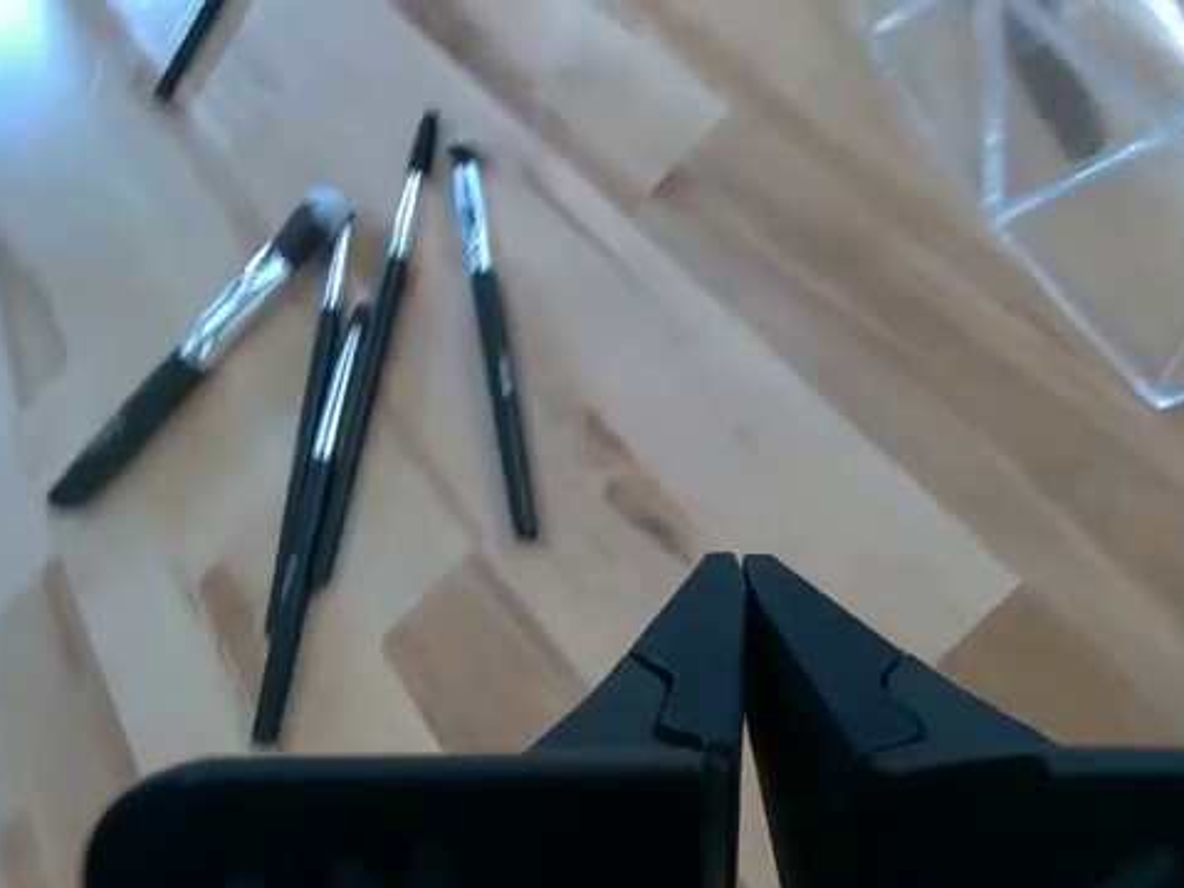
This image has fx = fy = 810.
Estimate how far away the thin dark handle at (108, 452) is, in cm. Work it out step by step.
Actual size ≈ 6.8 cm
Edges: (60, 506), (187, 364)
Apparent size = √((187 - 60)² + (506 - 364)²) = 191 px
Distance from the camera = focal length · actual size / apparent size = 810 · 6.8 / 191 = 28.8 cm
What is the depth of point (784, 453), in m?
0.196
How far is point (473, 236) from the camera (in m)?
0.248
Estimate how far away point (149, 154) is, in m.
0.328
